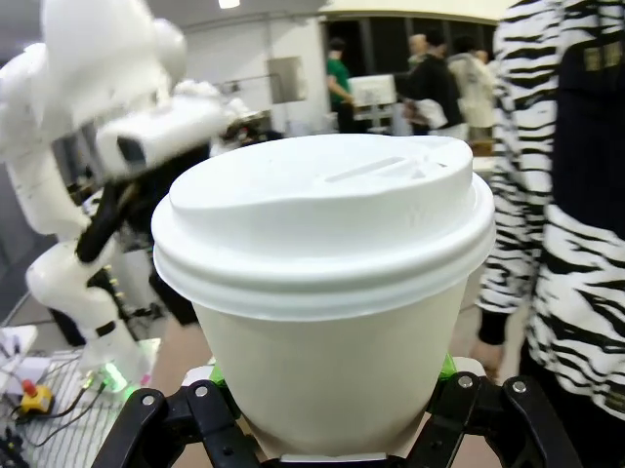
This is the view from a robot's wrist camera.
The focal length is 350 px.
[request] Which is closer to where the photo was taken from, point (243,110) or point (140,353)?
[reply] In this photo, of point (243,110) and point (140,353), the one closer to the camera is point (140,353).
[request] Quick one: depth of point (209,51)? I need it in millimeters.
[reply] Point (209,51) has a depth from the camera of 5352 mm.
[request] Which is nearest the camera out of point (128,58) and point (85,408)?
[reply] Between point (128,58) and point (85,408), the one closer to the camera is point (128,58).
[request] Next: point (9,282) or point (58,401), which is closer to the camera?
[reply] Looking at point (9,282) and point (58,401), the camera sits closer to point (58,401).
